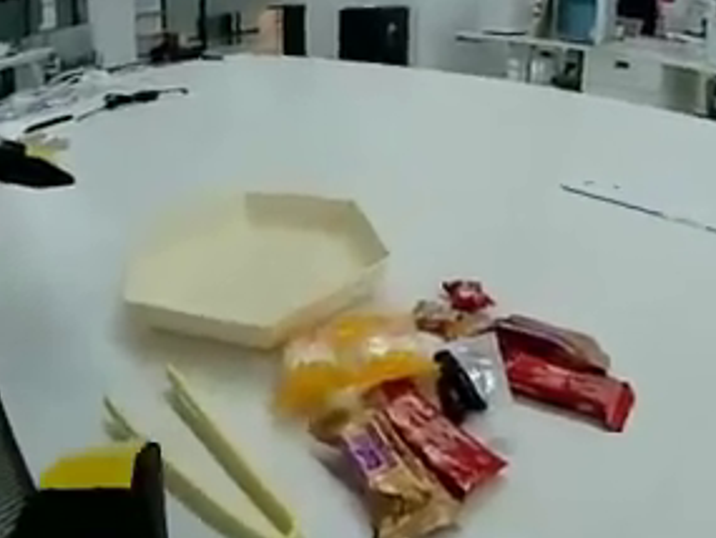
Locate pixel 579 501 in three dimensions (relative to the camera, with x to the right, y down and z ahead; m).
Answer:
(0.100, 0.115, 0.222)

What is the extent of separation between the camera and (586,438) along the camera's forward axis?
25.7cm

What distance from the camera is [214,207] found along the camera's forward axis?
480mm

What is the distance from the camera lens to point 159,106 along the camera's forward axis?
3.550ft

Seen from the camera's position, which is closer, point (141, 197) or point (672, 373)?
point (672, 373)

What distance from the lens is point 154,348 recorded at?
351 millimetres

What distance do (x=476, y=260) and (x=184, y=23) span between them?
22.126 ft

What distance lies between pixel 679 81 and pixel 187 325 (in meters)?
2.708

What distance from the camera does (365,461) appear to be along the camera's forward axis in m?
0.235

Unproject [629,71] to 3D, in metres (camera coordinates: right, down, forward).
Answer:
(1.223, -0.908, 2.081)

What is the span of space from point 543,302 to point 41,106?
1.363 metres

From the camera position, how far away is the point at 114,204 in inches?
23.02

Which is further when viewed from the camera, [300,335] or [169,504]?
[300,335]

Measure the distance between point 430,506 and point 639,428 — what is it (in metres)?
0.129

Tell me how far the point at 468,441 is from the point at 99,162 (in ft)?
2.343

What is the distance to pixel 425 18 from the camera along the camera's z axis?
2.820 m

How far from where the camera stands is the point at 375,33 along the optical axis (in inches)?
109.46

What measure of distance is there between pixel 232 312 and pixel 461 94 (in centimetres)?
84.0

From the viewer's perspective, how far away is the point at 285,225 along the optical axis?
48.9cm

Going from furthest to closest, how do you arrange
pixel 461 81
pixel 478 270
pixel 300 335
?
pixel 461 81 → pixel 478 270 → pixel 300 335

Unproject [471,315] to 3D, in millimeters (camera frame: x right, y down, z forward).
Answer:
(77, 33, 361)

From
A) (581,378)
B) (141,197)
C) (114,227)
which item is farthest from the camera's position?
(141,197)

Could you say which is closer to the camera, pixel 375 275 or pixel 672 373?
pixel 672 373
